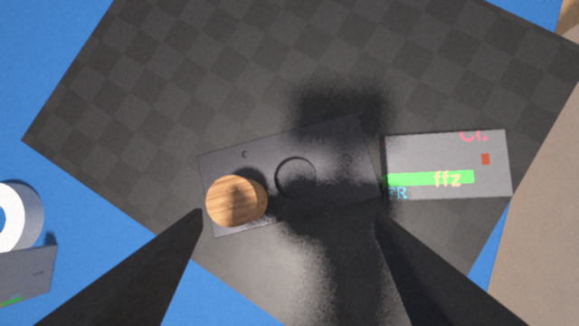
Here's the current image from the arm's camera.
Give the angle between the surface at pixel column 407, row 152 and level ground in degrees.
0

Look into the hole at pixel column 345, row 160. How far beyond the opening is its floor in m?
0.004

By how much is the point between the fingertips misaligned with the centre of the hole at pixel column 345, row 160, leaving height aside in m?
0.053

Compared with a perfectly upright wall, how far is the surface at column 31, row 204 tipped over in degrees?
0

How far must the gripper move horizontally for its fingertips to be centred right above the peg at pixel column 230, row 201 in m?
0.044

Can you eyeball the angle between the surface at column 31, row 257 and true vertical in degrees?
0

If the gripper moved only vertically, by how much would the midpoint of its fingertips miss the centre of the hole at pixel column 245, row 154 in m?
0.064

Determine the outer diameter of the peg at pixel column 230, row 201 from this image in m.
0.034

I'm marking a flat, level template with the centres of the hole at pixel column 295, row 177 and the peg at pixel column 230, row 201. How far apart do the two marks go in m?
0.043

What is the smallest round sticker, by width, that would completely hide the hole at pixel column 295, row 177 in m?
0.034

